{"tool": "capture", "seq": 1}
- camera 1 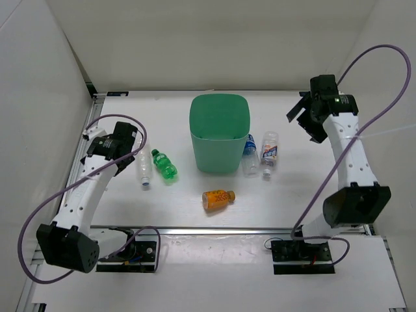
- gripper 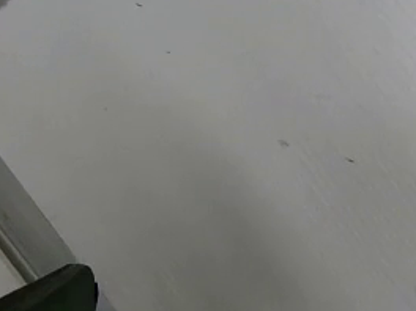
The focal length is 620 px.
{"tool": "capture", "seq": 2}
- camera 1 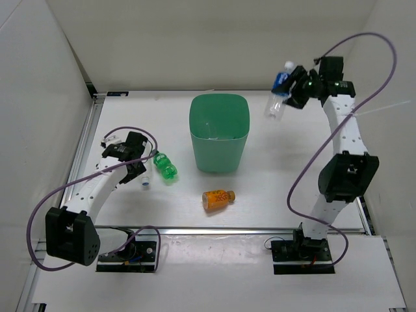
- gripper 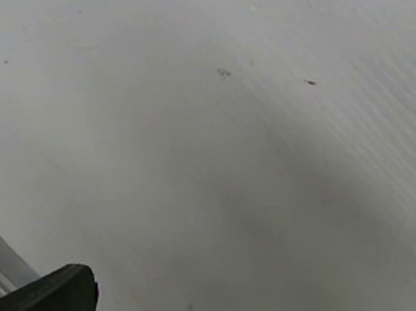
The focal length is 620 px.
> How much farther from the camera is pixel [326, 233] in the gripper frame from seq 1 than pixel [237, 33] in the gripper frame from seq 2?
6.8 cm
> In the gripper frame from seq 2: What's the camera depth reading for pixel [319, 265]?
approximately 25.3 cm
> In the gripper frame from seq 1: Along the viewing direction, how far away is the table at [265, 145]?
approximately 32.4 cm
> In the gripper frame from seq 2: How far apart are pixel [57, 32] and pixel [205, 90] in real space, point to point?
approximately 6.9 cm
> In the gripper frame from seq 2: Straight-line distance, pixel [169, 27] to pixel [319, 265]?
approximately 11.5 cm
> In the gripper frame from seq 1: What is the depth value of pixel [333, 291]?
approximately 31.6 cm
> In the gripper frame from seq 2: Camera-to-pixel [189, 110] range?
approximately 26.0 cm
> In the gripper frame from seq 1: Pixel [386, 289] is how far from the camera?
approximately 30.8 cm
